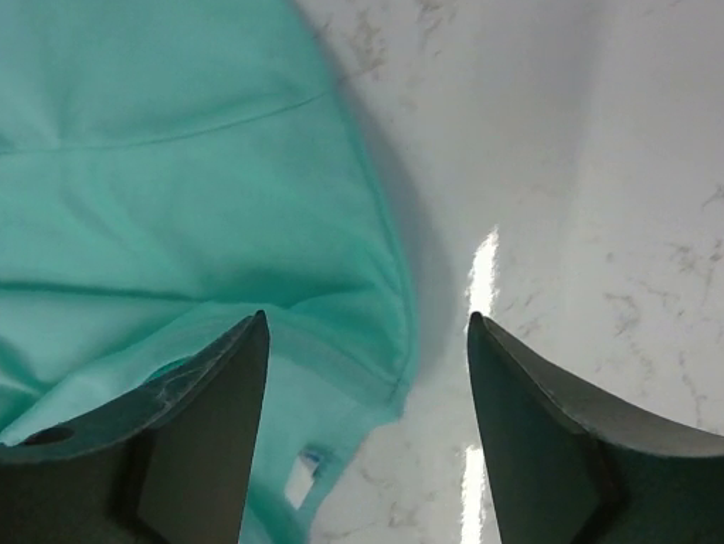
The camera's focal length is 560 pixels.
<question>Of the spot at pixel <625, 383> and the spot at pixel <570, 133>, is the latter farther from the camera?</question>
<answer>no</answer>
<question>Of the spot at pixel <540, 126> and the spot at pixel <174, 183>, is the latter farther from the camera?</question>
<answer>yes</answer>
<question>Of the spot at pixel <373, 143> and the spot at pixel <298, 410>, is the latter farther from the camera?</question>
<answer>yes</answer>
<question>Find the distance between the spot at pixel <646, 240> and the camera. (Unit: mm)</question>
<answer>213mm</answer>
